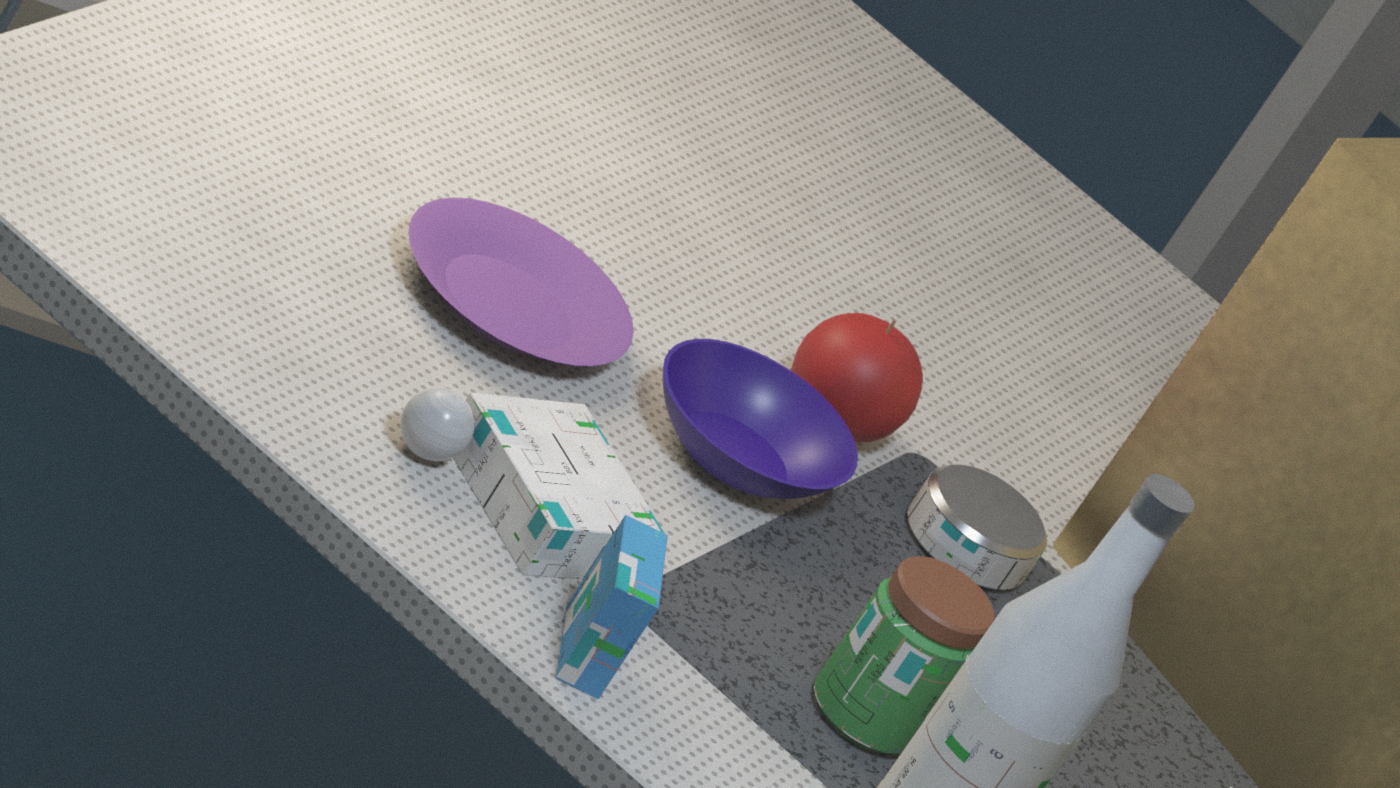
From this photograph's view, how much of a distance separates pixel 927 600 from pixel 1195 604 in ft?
1.04

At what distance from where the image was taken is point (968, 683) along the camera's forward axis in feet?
9.67

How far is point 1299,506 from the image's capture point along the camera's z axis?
329.4cm

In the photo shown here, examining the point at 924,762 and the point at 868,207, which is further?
the point at 868,207

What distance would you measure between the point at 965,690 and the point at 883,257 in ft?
2.35

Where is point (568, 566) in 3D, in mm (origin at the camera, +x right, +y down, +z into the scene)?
(-75, 99, 3105)

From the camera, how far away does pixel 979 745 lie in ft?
9.65

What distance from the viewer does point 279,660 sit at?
4.28 meters

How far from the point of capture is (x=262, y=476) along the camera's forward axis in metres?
3.06

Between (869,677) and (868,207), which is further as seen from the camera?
(868,207)

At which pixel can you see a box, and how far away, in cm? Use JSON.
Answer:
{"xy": [548, 482], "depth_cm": 311.0}

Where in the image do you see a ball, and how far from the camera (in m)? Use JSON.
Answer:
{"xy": [437, 424], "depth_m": 3.108}

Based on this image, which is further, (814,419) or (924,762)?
(814,419)

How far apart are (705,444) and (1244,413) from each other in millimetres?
340

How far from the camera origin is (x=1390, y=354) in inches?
127.73

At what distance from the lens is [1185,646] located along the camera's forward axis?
132.18 inches

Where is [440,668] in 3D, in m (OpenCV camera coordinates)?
(-0.210, 0.222, 4.379)

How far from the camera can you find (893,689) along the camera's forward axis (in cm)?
310.1

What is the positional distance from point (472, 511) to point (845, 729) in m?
0.25
